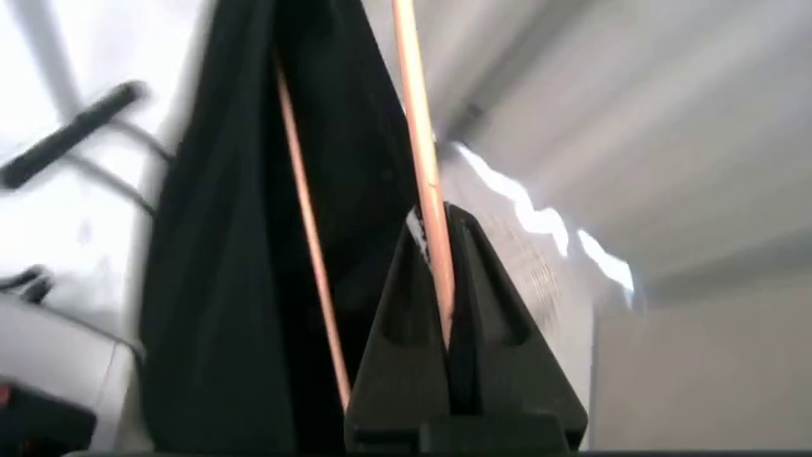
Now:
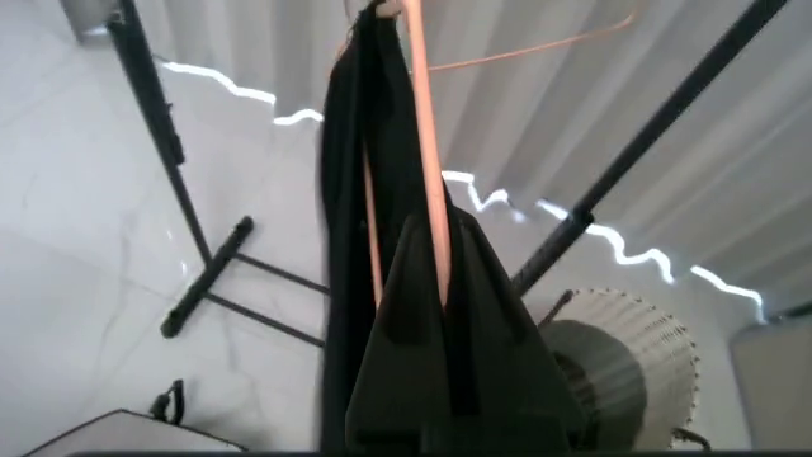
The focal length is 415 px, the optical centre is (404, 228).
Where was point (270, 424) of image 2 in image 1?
[120, 302]
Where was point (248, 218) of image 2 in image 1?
[132, 85]
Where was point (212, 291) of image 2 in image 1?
[76, 151]
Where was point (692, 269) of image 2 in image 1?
[582, 237]
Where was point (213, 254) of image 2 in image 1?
[84, 107]
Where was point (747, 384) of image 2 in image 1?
[601, 343]
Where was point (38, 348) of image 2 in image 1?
out of view
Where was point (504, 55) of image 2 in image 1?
out of view
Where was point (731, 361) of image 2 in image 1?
[593, 323]
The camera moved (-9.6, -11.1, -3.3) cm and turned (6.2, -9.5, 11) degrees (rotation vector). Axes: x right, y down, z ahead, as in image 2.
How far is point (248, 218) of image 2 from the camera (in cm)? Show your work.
Same point in image 1: (132, 85)
Lens distortion: small
Without the rotation = (132, 85) rotated by (-6.2, 9.5, -11) degrees = (211, 185)
Shift in x = 211 - 248 = -37 px
Pixels from centre = 211 - 404 = -193 px
Depth = (focal length · move right - pixels from centre · move ahead) / shift = (415 · (-9.6) - (-193) · (-3.3)) / (-37) = (-3984 - 636.9) / (-37) = -4620.9 / (-37) = 124.9 cm
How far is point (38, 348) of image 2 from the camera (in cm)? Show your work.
Same point in image 1: out of view, so can't triangulate
Estimated depth ≈ 98.0 cm
